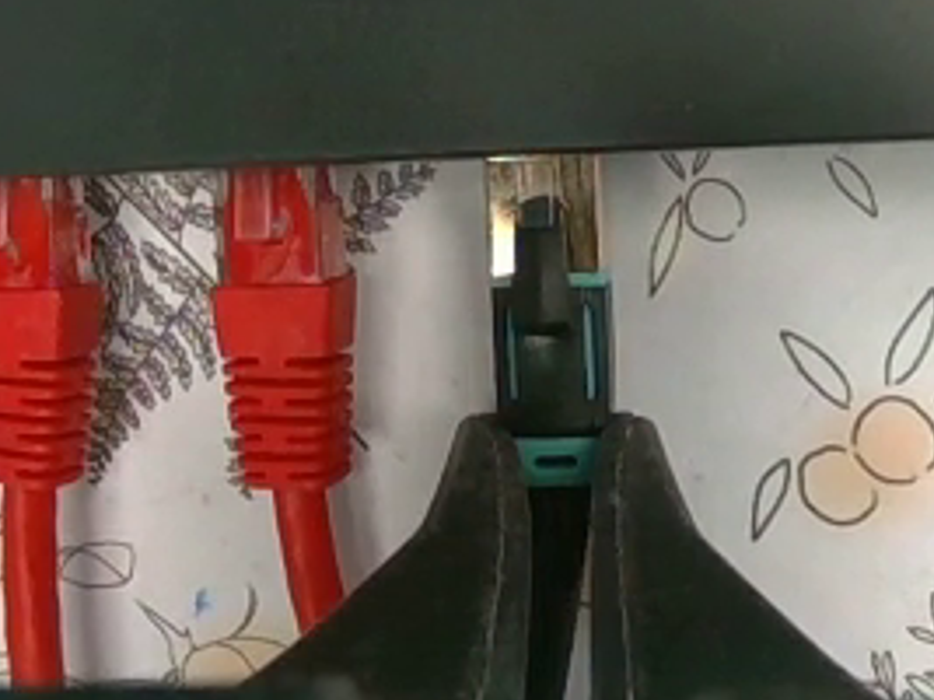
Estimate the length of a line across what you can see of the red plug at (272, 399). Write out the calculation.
Physical span ≈ 1.3 cm
Opposite edges: (229, 399), (351, 399)
Apparent span = 351 − 229 = 122 px
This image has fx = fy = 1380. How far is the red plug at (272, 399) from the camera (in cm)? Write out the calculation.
Distance from the camera = focal length × physical span ÷ apparent span = 1380 × 1.3 ÷ 122 = 14.7 cm
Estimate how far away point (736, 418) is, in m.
0.151
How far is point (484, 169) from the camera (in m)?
0.153
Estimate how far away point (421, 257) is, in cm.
15.5
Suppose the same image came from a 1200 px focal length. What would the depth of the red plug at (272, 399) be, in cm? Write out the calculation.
Distance from the camera = focal length × physical span ÷ apparent span = 1200 × 1.3 ÷ 122 = 12.8 cm
